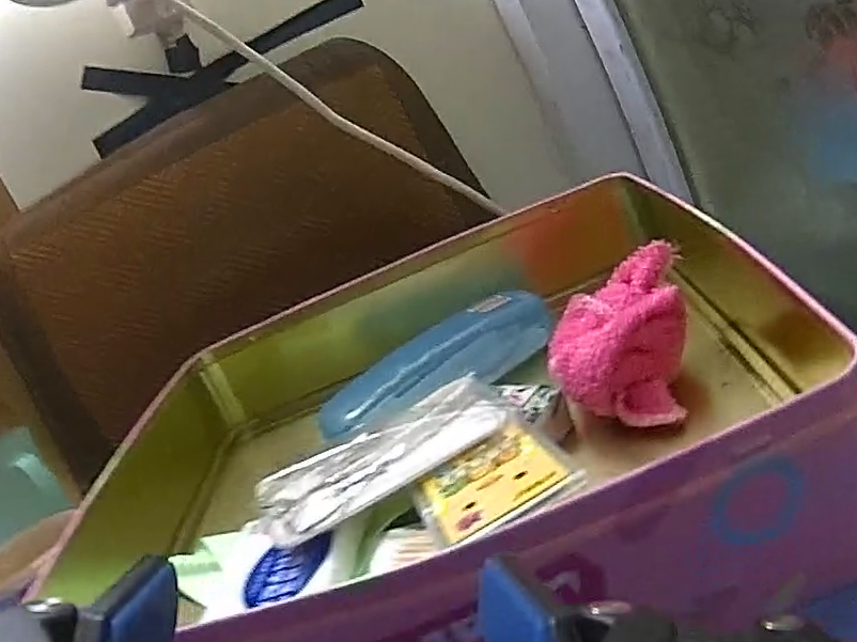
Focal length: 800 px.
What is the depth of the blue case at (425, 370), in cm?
43.5
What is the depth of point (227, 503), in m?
0.45
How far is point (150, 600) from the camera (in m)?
0.12
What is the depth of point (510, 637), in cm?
11.0
